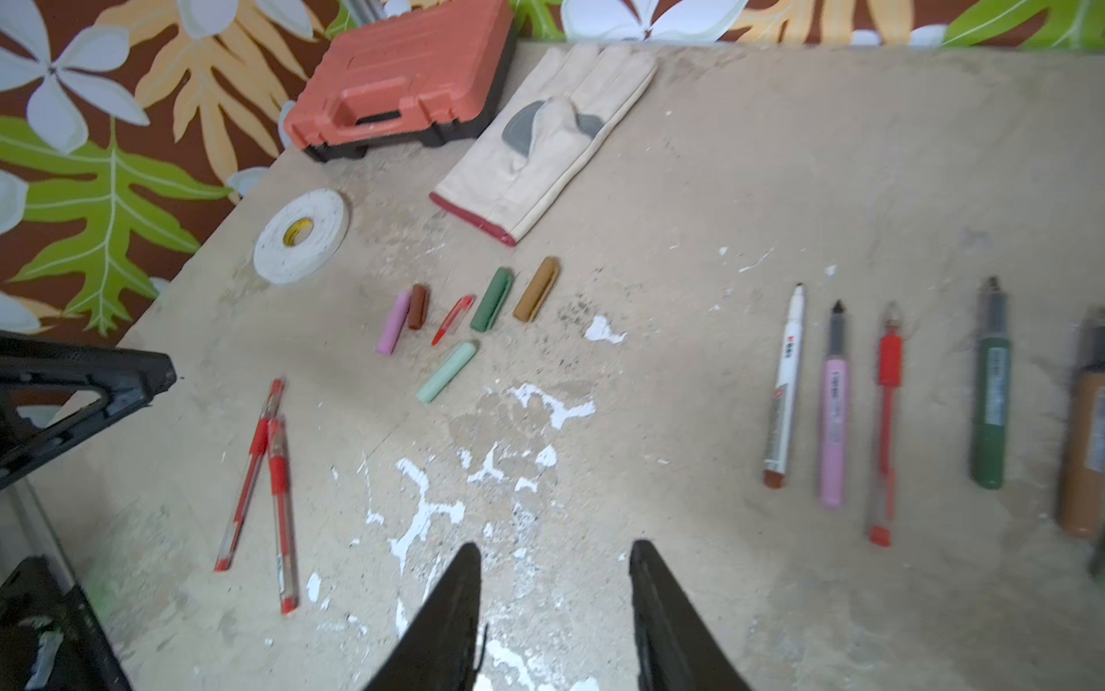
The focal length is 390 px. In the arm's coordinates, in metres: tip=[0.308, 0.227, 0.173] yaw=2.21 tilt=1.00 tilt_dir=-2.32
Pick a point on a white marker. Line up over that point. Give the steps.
White marker: at (792, 334)
Spot straight below the gripper: (625, 575)
Offset right in the image ~ 0.118 m
Offset up in the image ~ 0.128 m
Image right, in the arm's axes = (cos(yaw), sin(yaw)) = (cos(2.21), sin(2.21)) = (-0.597, 0.803)
Image up, in the arm's axes = (-sin(yaw), cos(yaw)) = (-0.803, -0.597)
Move = offset right * image right + offset up * image up = 0.118 * (-0.597, 0.803) + 0.128 * (-0.803, -0.597) = (-0.173, 0.018) m
Goal = tip + move = (0.308, 0.227) + (-0.173, 0.018) = (0.135, 0.245) m
Length of the move = sqrt((-0.173)**2 + 0.018**2) = 0.174 m
Already lined up (within 0.02 m)? 0.174 >= 0.02, so no
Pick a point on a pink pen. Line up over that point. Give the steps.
Pink pen: at (834, 406)
Spot straight below the gripper: (625, 575)
Offset right in the image ~ 0.129 m
Offset up in the image ~ 0.081 m
Image right, in the arm's axes = (cos(yaw), sin(yaw)) = (cos(2.21), sin(2.21)) = (-0.597, 0.803)
Image up, in the arm's axes = (-sin(yaw), cos(yaw)) = (-0.803, -0.597)
Move = offset right * image right + offset up * image up = 0.129 * (-0.597, 0.803) + 0.081 * (-0.803, -0.597) = (-0.142, 0.055) m
Goal = tip + move = (0.308, 0.227) + (-0.142, 0.055) = (0.166, 0.282) m
Length of the move = sqrt((-0.142)**2 + 0.055**2) = 0.152 m
Already lined up (within 0.02 m)? 0.152 >= 0.02, so no
